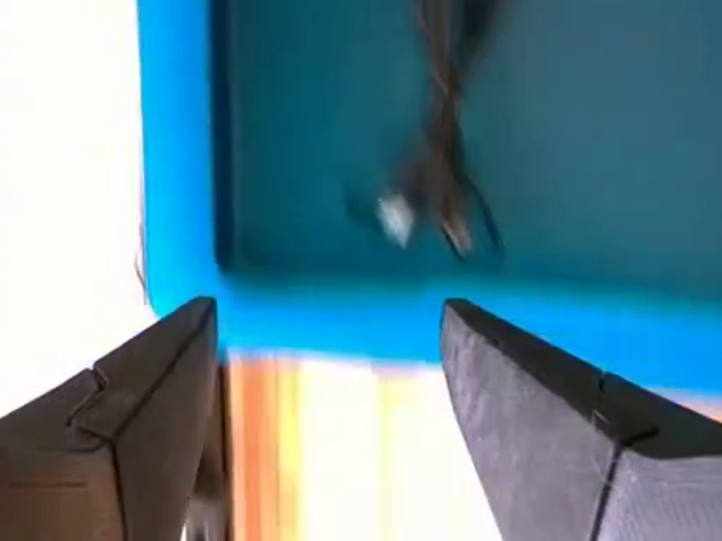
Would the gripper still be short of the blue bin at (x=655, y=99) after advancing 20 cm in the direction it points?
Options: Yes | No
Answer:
No
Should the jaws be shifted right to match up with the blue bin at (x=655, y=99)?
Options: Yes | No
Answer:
Yes
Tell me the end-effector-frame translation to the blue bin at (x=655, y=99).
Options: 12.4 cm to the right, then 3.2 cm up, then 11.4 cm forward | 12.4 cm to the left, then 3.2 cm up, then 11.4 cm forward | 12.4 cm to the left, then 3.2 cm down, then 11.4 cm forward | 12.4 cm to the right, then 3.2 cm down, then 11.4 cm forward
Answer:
12.4 cm to the right, then 3.2 cm up, then 11.4 cm forward
